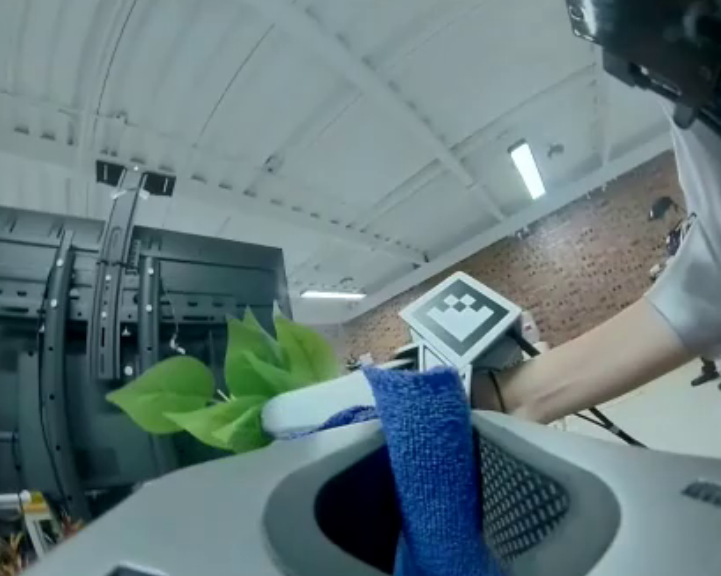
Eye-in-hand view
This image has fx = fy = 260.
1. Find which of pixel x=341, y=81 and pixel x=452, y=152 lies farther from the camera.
Pixel x=452, y=152 is the farther one.
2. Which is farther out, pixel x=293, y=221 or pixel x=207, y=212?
Pixel x=293, y=221 is further away.
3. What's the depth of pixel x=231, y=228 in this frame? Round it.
Pixel x=231, y=228 sits about 2.7 meters away.
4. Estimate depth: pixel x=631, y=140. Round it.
Roughly 1.8 meters.
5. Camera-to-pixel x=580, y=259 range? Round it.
I'd estimate 2.2 meters.
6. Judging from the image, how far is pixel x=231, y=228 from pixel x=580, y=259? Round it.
3.7 meters
